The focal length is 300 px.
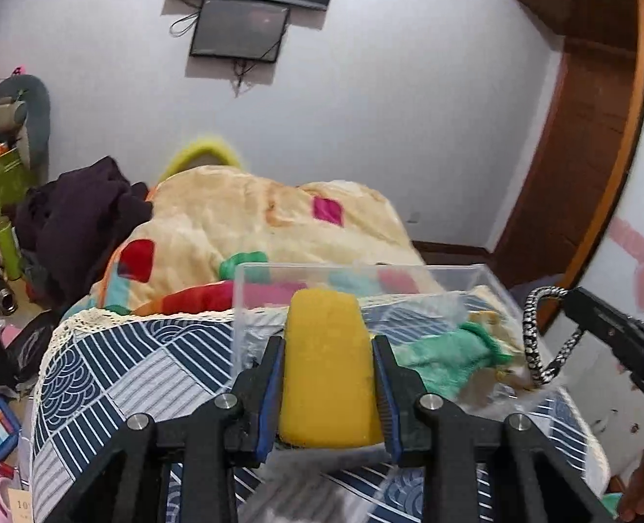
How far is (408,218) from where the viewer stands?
184.0 centimetres

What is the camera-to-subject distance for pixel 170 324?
26.8 cm

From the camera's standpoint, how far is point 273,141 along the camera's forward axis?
4.441ft

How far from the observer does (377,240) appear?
2.407ft

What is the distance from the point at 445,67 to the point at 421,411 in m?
1.80

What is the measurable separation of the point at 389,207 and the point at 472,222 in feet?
4.87

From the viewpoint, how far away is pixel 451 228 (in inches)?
78.71

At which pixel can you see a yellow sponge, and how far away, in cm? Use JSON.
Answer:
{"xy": [327, 369], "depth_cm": 10.2}

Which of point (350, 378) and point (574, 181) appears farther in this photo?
point (574, 181)

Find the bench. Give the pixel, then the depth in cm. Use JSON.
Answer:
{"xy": [135, 364], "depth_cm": 21.4}

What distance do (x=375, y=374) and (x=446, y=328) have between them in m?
0.25

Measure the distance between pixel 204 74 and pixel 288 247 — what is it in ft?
3.44

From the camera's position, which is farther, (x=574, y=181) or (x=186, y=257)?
(x=574, y=181)

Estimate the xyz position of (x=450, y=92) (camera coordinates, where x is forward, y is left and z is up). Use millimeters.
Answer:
(1408, -725, 974)

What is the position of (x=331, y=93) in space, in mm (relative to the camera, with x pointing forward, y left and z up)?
(1284, -42, 811)

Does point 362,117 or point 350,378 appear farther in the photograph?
point 362,117

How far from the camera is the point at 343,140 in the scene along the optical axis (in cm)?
144.2

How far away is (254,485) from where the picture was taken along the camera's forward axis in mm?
158

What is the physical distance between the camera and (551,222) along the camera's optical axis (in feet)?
5.26
